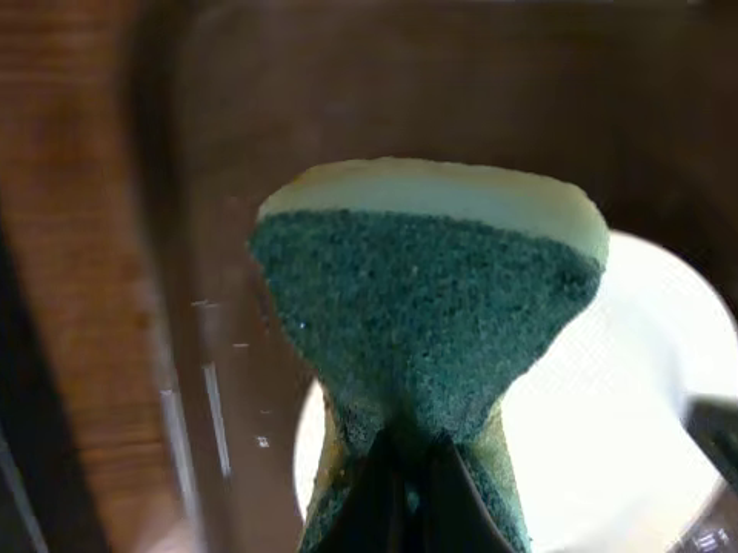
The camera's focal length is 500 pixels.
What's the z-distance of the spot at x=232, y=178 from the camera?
It's about 0.194m away.

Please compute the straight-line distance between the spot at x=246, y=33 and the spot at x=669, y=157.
0.166m

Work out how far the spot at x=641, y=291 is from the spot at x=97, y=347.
It's about 0.226m.

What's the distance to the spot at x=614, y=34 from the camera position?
Roughly 0.174m from the viewpoint.

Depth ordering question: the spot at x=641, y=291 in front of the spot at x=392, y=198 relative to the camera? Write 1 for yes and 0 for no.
0

